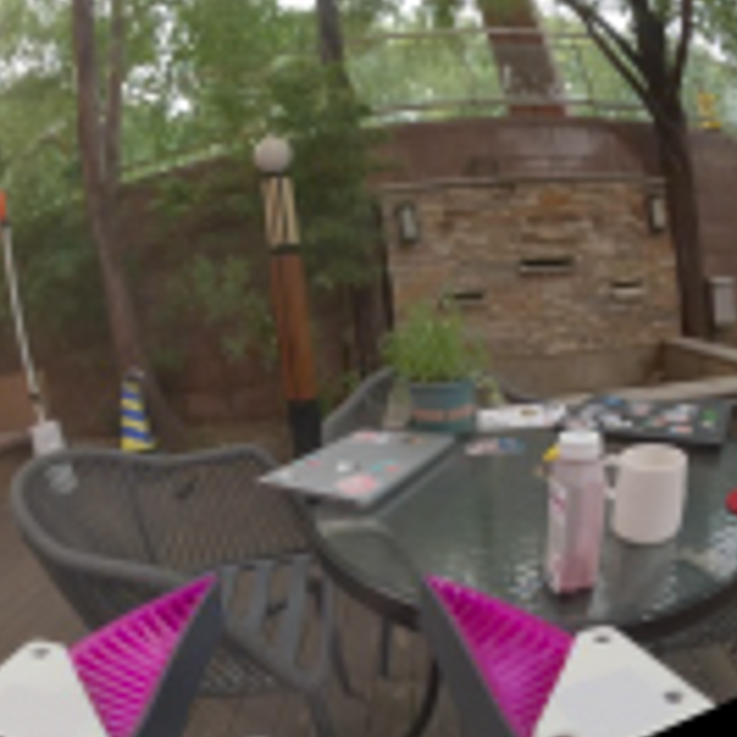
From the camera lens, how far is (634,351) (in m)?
3.615

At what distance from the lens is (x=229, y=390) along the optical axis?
3.467 meters

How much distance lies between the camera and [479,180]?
360.5 centimetres

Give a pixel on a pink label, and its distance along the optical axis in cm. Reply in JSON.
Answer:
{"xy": [573, 507], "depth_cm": 40.6}

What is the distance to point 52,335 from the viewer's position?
312.3 centimetres

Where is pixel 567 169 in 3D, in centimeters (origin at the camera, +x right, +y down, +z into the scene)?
(167.1, -164.6, 351.1)

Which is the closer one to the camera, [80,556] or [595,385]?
[80,556]

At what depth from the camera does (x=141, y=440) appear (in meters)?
3.004

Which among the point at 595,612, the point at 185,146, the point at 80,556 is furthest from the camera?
the point at 185,146

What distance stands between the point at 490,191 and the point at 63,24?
376.0 cm

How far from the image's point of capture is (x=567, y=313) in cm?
366.5

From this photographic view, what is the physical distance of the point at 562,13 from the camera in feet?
10.687

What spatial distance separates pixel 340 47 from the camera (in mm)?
3282

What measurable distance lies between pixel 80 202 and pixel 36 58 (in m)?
1.443

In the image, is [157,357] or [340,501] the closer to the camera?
[340,501]

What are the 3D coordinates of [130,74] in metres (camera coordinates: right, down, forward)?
(-1.830, -2.398, 2.989)

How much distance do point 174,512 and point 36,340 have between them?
300.9cm

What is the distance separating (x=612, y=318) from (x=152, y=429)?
3699 millimetres

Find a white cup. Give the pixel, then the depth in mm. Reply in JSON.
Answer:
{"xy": [651, 490], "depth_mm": 477}
